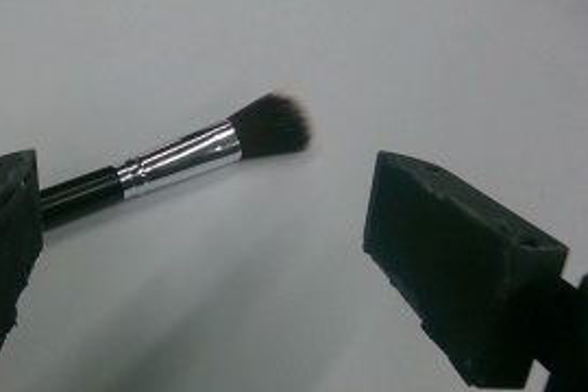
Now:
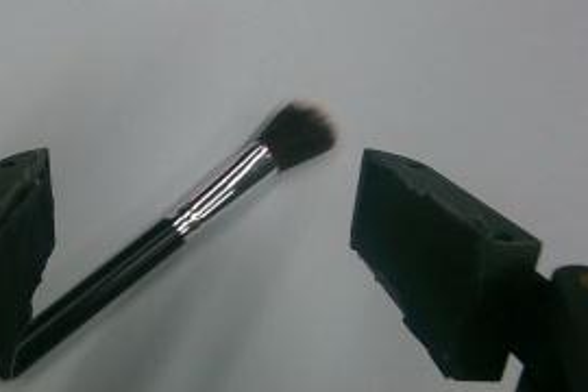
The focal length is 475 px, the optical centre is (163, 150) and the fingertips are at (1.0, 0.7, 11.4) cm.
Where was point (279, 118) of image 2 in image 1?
[253, 104]
